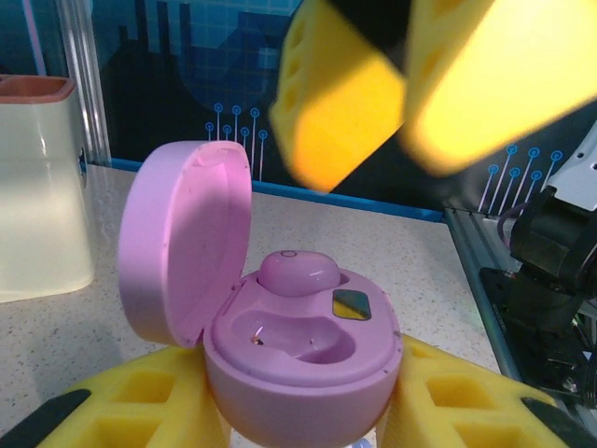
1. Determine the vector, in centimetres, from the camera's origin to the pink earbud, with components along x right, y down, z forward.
(-0.2, 1.2, 8.6)
